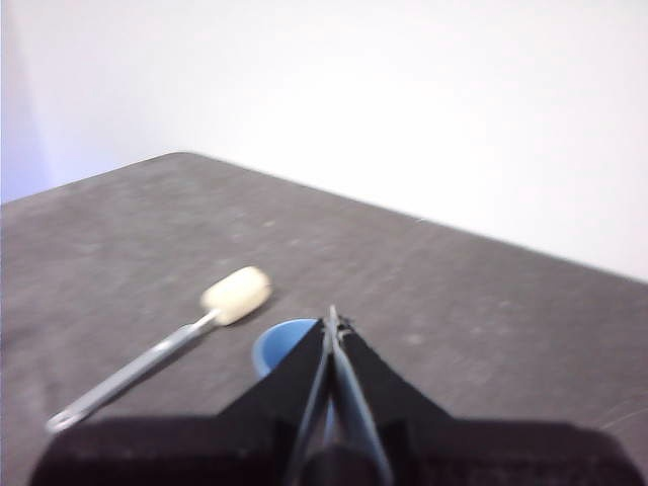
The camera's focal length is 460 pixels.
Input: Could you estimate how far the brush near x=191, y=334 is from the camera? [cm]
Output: Estimated at 54.7 cm.
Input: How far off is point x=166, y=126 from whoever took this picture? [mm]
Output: Maybe 1125 mm.
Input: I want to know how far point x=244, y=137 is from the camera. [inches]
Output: Roughly 40.0 in.
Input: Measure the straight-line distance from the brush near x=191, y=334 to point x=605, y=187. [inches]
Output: Roughly 24.5 in in a straight line.
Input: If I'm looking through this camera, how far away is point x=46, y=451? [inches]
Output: Point x=46, y=451 sits about 16.3 in away.
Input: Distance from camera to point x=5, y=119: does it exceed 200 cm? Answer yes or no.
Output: No
